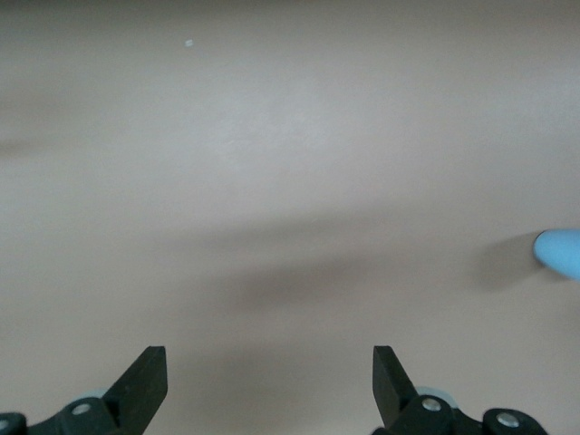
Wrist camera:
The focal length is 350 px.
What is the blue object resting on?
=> A plain, pale surface
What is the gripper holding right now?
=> Nothing, it's empty
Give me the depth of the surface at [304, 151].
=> 51.8 cm
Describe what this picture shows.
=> Two black gripper fingers are open over a plain, pale surface, with a rounded blue object partly in view at the right edge and a tiny pale speck near the top.
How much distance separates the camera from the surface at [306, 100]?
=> 50.7 cm
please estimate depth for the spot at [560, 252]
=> 50.1 cm
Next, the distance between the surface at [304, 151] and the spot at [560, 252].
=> 39.8 cm
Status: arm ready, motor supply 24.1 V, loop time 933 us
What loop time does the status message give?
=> 933 us
